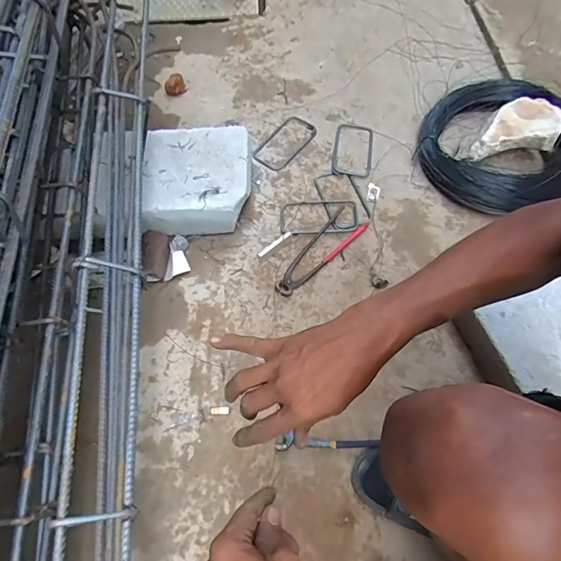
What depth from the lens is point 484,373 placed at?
0.617 meters

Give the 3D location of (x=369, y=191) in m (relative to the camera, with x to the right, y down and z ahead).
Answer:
(0.173, -0.170, 0.822)

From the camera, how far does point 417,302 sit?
0.349m

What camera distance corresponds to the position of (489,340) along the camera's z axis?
0.587 m

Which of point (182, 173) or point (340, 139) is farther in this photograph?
point (340, 139)

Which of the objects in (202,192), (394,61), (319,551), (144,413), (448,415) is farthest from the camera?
(394,61)

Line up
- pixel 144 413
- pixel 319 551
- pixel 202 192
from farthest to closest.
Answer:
pixel 202 192 → pixel 144 413 → pixel 319 551

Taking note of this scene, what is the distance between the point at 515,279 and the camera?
1.207 ft

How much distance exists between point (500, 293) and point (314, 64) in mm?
829

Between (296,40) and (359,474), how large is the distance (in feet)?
3.259

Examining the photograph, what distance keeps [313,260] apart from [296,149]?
0.272m

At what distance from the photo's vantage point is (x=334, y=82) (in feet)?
3.209

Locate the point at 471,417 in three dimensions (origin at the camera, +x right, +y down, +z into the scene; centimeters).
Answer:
(10.2, 7.3, 21.2)

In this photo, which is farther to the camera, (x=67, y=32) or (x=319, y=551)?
(x=67, y=32)

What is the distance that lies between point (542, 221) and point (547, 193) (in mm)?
446

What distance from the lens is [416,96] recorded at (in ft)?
2.912

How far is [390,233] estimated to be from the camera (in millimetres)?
772

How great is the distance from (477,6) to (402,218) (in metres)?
0.709

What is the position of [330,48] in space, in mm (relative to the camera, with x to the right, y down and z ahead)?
(119, -549, 1039)

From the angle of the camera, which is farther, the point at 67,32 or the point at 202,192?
the point at 67,32

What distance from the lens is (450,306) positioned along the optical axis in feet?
1.166

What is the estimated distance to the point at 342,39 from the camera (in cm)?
107.7

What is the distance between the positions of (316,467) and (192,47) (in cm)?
101.2
